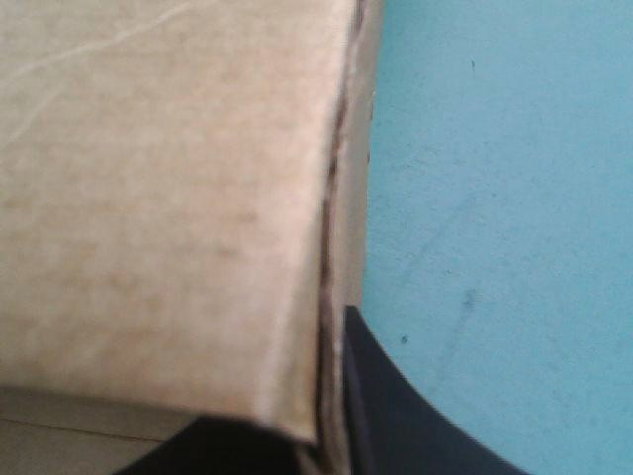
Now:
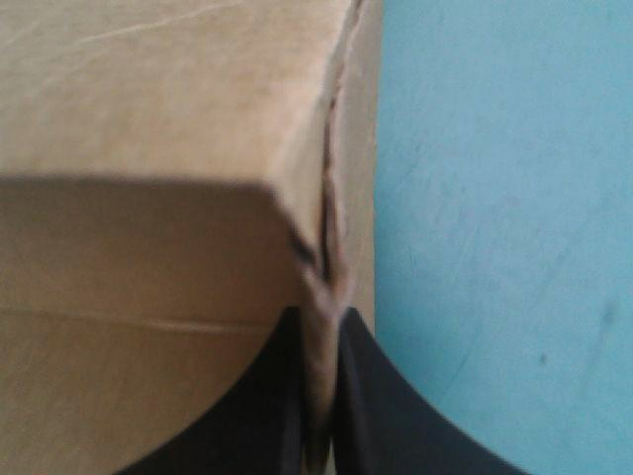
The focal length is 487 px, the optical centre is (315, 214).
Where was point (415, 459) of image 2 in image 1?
on the gripper
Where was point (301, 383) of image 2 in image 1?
on the gripper
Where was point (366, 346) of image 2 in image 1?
on the gripper
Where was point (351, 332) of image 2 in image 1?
on the gripper
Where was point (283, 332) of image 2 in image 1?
on the gripper
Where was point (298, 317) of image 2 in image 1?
on the gripper
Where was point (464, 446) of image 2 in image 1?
on the gripper
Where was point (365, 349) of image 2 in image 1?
on the gripper
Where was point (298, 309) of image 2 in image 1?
on the gripper
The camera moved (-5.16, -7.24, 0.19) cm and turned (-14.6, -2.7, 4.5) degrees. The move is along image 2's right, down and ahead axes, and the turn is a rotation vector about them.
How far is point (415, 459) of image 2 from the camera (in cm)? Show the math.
Match in image 1: it moves with the camera, so can't triangulate
Depth by eye ≈ 6.2 cm
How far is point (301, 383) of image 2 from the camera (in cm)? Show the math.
Match in image 1: it moves with the camera, so can't triangulate
Depth by eye ≈ 8.7 cm
